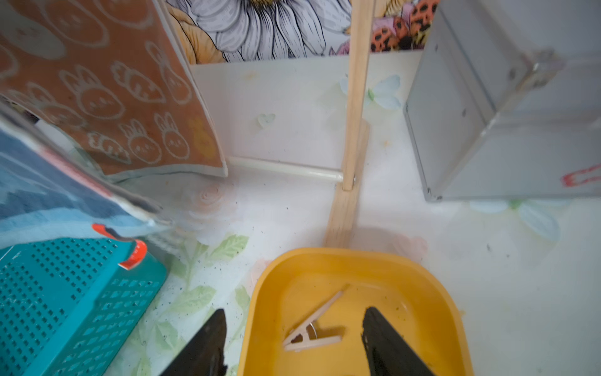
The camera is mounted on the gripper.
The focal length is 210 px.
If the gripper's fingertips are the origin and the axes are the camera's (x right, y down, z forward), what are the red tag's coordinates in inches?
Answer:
[-5.6, -0.1, 3.4]
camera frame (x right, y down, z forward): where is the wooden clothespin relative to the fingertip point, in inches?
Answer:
[0.9, 2.4, 4.7]
